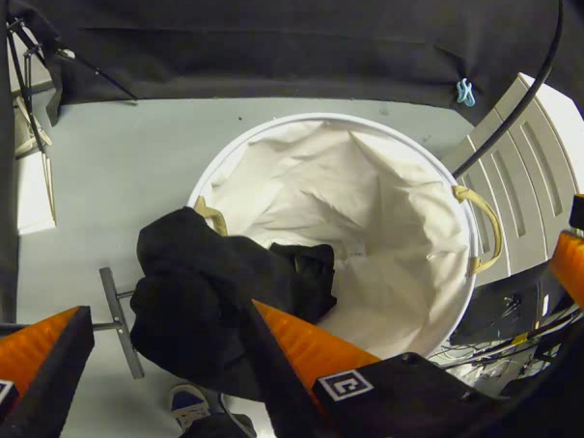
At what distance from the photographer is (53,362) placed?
7.5cm

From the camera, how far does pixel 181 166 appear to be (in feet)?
2.590

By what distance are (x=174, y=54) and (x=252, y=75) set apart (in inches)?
10.19

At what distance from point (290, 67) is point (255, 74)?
11.7cm

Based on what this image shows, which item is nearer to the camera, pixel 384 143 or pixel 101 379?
pixel 384 143

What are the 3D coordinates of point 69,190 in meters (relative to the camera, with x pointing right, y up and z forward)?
(-0.593, 0.076, 0.669)

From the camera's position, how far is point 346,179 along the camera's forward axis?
54.6 cm

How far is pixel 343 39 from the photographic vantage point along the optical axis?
2.578ft

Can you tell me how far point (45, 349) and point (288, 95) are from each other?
1.038 m

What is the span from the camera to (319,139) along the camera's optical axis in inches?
18.42

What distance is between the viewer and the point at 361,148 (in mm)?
461

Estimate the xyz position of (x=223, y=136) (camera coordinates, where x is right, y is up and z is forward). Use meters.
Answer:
(-0.192, 0.272, 0.852)

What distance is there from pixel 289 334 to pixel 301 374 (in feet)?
0.107

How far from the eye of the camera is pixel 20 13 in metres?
0.355

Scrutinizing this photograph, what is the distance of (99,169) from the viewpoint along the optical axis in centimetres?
71.4

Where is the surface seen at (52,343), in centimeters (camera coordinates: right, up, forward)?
(-8.5, -6.2, 8.6)

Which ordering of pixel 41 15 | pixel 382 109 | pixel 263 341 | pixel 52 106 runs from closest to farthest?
pixel 263 341, pixel 41 15, pixel 52 106, pixel 382 109

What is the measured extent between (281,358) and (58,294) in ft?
2.450

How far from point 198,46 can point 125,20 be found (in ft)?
0.740

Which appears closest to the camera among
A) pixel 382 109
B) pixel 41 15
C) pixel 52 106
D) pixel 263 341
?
pixel 263 341

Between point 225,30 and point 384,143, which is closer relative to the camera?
point 384,143

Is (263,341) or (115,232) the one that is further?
(115,232)

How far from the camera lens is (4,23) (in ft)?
1.100
